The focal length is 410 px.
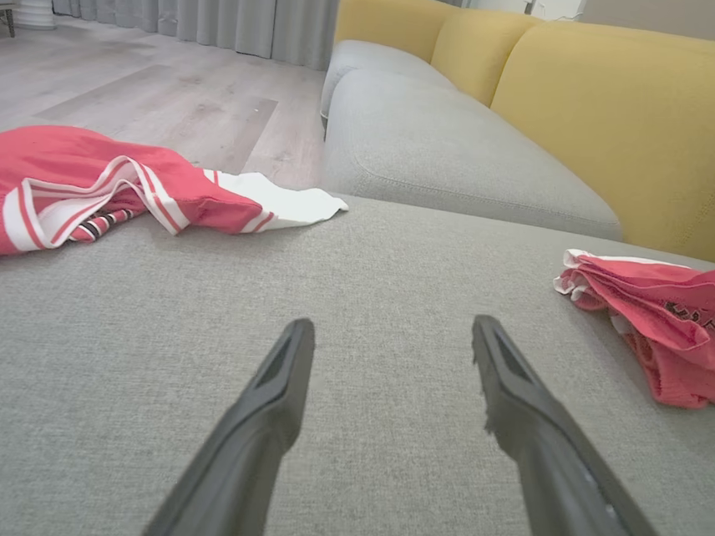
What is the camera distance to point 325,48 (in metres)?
3.50

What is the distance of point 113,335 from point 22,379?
0.04 metres

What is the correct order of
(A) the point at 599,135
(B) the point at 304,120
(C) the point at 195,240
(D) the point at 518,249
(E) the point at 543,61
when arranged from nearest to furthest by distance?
(C) the point at 195,240 → (D) the point at 518,249 → (A) the point at 599,135 → (E) the point at 543,61 → (B) the point at 304,120

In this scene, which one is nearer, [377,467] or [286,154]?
[377,467]

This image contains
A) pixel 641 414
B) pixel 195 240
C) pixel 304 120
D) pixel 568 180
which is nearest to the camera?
pixel 641 414

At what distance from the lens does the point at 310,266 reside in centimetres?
31.7

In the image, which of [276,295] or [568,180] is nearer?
[276,295]

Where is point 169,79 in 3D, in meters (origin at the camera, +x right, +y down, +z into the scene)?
(-0.977, -0.980, 2.248)

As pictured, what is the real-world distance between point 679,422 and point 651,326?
67mm

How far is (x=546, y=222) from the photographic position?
728 millimetres

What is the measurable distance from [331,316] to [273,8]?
3754 mm

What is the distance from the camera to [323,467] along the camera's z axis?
190 millimetres

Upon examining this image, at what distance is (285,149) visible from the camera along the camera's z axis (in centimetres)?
171.1

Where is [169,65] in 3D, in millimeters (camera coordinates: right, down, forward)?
(-1100, -1188, 2533)

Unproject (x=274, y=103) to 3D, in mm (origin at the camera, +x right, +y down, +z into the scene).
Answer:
(-442, -886, 2293)

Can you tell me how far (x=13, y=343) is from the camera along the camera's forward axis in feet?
0.72

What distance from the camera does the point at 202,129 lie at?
169.9 cm

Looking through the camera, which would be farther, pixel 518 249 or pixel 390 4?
pixel 390 4

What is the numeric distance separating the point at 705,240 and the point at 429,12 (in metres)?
2.44

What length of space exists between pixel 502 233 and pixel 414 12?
263.5cm

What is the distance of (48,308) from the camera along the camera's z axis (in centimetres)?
24.2

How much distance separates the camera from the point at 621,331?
1.022 ft

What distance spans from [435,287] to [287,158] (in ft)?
4.66
